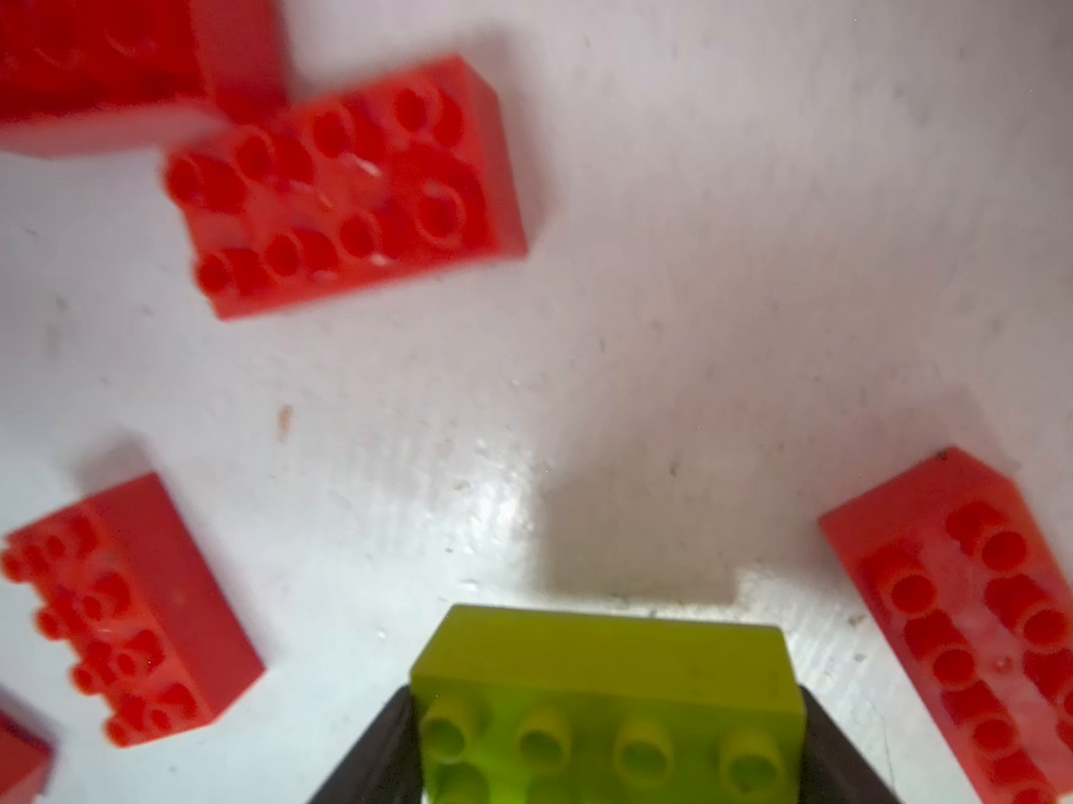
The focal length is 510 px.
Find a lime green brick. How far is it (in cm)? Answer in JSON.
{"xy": [615, 732], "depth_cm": 8.3}
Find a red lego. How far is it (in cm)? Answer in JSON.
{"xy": [941, 548], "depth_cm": 9.5}
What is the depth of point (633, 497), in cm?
12.2
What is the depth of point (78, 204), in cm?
12.7
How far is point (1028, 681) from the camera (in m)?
0.097
